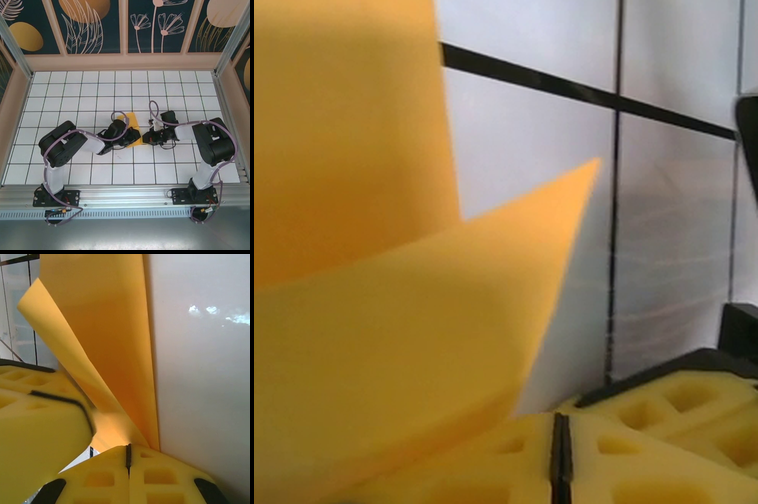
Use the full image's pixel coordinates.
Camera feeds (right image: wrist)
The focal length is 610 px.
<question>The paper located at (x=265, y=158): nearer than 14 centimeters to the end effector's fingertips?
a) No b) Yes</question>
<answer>b</answer>
